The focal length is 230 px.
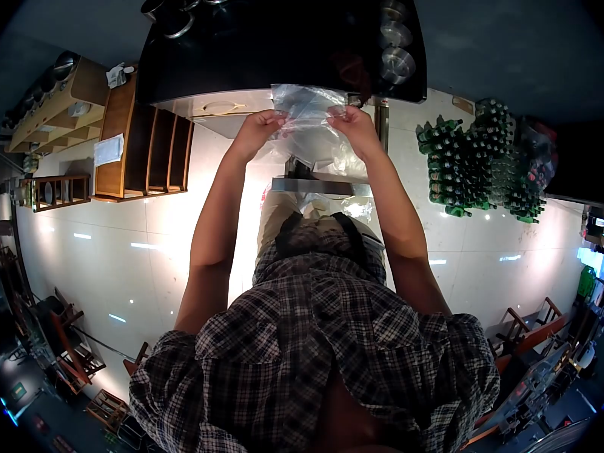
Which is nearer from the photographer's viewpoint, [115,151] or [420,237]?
[420,237]

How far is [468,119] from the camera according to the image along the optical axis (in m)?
1.312

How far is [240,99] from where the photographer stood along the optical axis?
0.676 m

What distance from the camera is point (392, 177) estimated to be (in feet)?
1.281

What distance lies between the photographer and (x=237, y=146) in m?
0.386

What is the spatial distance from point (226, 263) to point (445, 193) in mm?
1370

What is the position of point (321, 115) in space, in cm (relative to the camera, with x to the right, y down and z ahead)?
(3.8, -21.8, 41.7)

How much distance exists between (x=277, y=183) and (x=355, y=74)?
0.378 m

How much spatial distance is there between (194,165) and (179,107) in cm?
41.1

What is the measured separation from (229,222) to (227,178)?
0.250ft

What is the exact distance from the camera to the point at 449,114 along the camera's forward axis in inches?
51.73

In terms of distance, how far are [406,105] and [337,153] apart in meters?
0.997

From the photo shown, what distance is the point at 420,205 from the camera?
4.557 feet

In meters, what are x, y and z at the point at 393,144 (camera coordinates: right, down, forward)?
(0.615, -0.546, 1.393)

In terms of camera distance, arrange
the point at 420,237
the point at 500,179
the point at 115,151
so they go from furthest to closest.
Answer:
1. the point at 500,179
2. the point at 115,151
3. the point at 420,237

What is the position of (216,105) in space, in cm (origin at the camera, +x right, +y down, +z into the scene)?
(-30.3, -42.2, 69.1)

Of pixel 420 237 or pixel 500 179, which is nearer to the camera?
pixel 420 237

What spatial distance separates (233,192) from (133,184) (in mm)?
984

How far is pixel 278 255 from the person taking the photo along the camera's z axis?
0.462 metres

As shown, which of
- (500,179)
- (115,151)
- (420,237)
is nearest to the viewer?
(420,237)

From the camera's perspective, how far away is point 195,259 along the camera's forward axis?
1.181 ft

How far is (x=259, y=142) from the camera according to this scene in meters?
0.399
